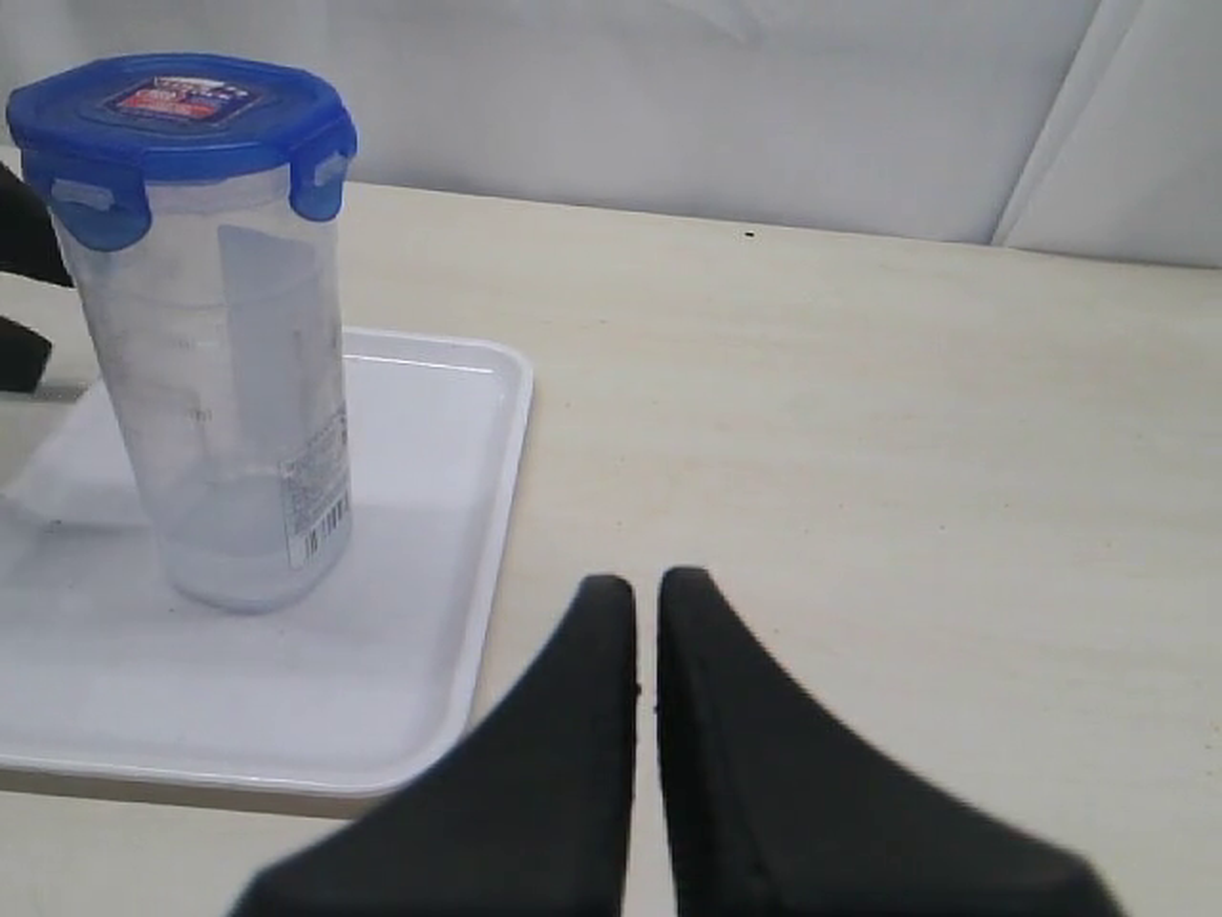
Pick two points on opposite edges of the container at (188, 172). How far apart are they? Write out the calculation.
Real size: about 18.5 cm
Opposite edges: (155, 56), (335, 562)
Size in the image = sqrt((335 - 155)^2 + (562 - 56)^2) = 537 px
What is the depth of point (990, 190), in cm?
65.8
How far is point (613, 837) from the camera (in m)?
0.06
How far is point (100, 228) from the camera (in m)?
0.24
